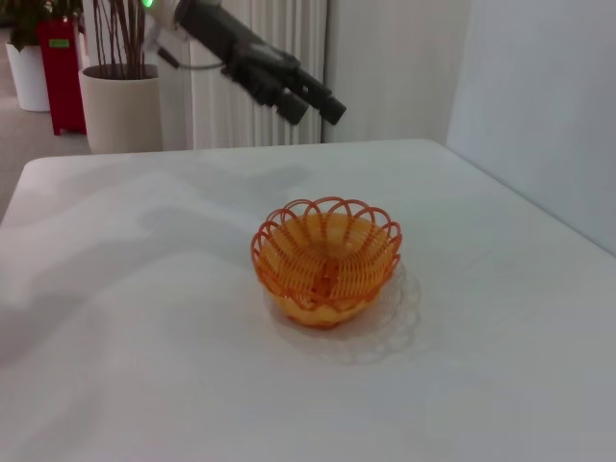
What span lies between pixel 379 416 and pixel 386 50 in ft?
3.656

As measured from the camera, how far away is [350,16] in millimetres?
1545

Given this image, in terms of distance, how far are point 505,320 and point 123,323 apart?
31.2 centimetres

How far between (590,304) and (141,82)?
5.601 feet

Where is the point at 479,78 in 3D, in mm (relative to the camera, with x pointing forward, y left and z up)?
(806, -228, 211)

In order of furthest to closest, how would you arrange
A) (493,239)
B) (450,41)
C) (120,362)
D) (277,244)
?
(450,41)
(493,239)
(277,244)
(120,362)

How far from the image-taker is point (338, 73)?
1.681 m

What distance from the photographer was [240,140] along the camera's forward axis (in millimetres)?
1810

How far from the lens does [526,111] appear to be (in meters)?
0.721

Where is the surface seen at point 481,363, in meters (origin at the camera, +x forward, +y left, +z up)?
(0.439, -0.125, -0.098)

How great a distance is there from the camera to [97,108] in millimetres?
1957

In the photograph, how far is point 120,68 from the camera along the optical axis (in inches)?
80.78

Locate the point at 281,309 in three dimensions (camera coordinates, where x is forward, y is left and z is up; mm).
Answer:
(490, 27, -65)

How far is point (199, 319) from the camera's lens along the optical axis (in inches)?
18.58

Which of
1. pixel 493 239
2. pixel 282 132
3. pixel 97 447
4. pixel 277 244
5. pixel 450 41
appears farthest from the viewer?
pixel 282 132

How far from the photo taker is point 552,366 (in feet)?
1.446

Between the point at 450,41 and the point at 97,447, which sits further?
the point at 450,41

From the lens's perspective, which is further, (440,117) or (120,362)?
(440,117)

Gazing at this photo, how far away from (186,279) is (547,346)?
308 mm

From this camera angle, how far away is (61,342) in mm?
439

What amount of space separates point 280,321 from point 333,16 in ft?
4.521

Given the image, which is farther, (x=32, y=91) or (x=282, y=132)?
(x=32, y=91)

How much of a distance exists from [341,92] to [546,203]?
105.4 cm
